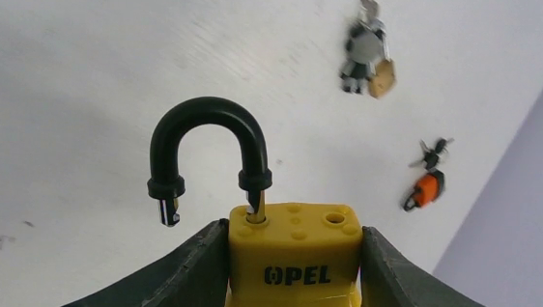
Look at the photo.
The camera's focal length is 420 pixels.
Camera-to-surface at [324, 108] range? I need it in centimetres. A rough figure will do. Approximately 37 cm
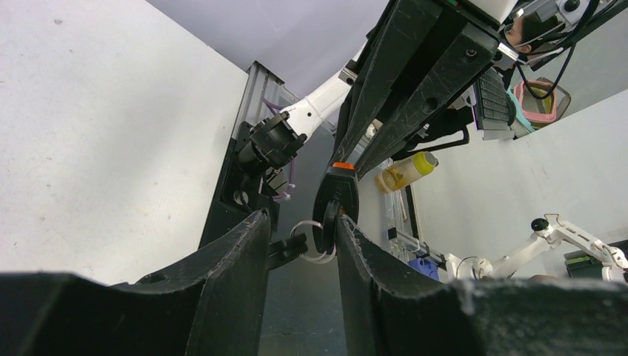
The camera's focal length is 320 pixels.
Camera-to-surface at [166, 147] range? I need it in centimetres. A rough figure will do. Approximately 53 cm
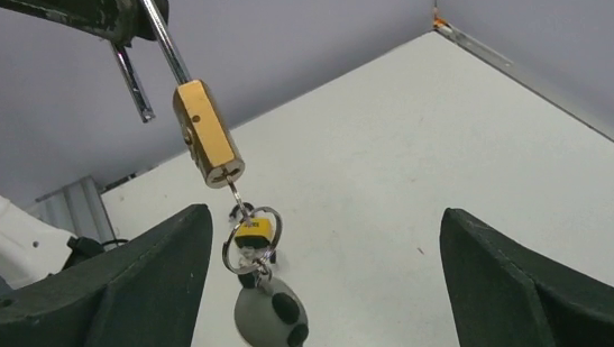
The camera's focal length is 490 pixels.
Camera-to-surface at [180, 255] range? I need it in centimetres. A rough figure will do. Approximately 12 cm
